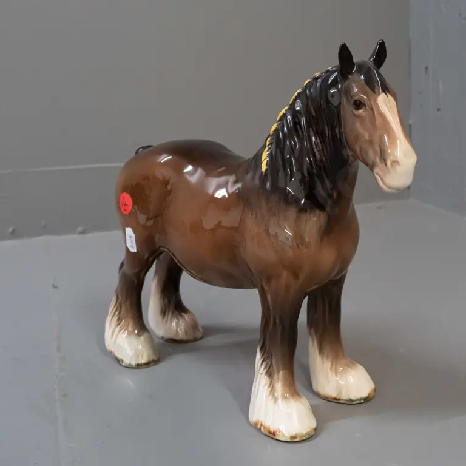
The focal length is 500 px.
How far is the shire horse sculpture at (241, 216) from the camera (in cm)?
43.7
